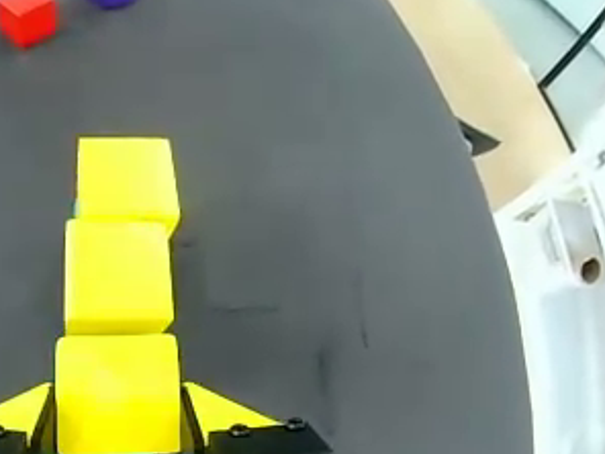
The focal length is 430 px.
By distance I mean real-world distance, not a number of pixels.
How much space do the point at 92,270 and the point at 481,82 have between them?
256.3cm

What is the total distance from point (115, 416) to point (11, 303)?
109 millimetres

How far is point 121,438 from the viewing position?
0.296 ft

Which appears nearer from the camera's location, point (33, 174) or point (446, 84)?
point (33, 174)

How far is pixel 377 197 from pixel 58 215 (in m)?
0.199

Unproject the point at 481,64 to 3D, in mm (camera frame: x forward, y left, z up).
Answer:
(2396, -1190, 947)

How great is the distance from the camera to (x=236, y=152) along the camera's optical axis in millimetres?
253

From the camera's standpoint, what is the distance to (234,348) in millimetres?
202

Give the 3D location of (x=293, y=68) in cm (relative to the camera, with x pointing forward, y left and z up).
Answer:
(31.5, 0.1, 11.8)

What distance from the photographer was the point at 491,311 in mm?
301

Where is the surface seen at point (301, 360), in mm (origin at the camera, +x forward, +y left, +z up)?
(216, -2, -67)

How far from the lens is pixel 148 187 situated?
0.407 feet

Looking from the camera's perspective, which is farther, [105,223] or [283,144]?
[283,144]

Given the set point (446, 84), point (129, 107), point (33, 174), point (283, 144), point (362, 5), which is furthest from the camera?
point (446, 84)

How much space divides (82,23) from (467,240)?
12.62 inches

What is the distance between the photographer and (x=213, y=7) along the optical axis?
31.4 cm

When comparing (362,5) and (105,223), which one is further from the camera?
(362,5)

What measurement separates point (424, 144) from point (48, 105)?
11.03 inches

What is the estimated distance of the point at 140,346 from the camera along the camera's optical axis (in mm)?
102

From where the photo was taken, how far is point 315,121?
0.973 ft

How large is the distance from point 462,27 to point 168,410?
9.984 feet

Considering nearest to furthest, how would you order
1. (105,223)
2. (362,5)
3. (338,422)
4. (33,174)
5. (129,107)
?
1. (105,223)
2. (33,174)
3. (338,422)
4. (129,107)
5. (362,5)

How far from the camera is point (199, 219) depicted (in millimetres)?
223
